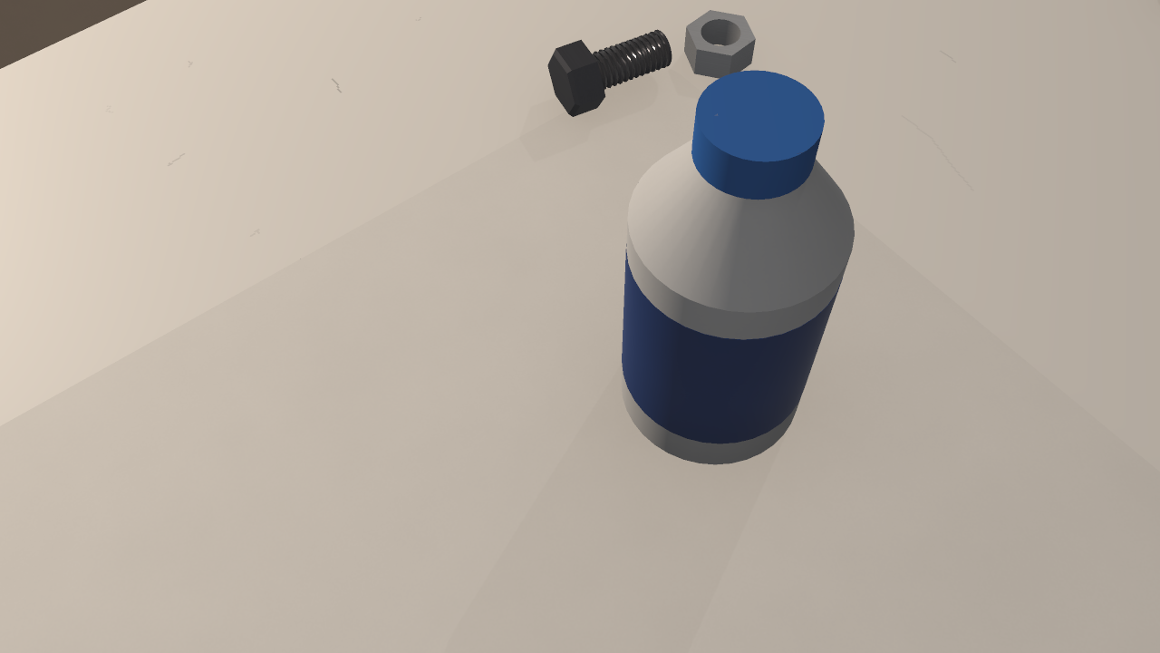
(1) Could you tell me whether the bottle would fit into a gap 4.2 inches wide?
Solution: yep
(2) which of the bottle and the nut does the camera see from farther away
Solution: The nut is the farther one.
